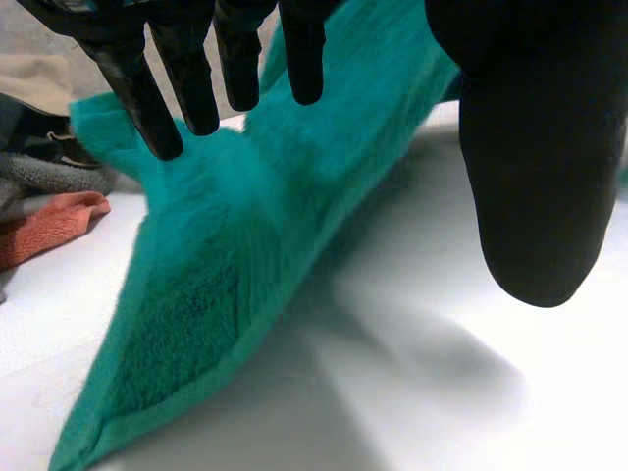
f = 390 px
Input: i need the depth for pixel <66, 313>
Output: approximately 7.9 in
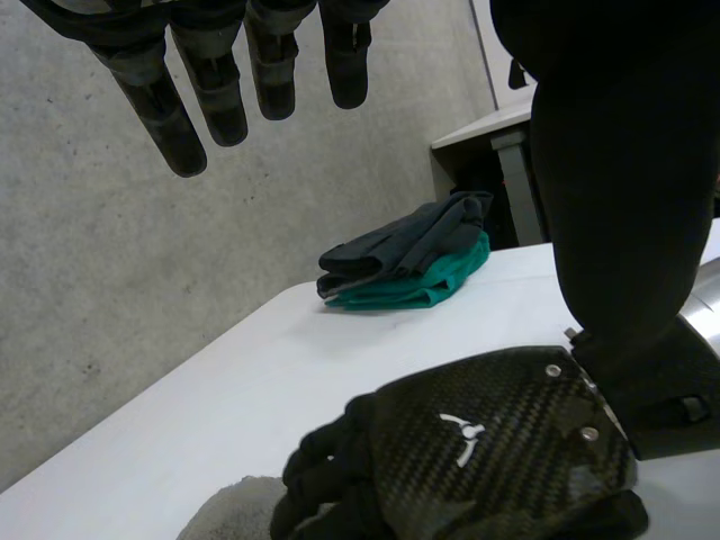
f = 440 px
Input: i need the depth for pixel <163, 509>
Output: approximately 15.3 in
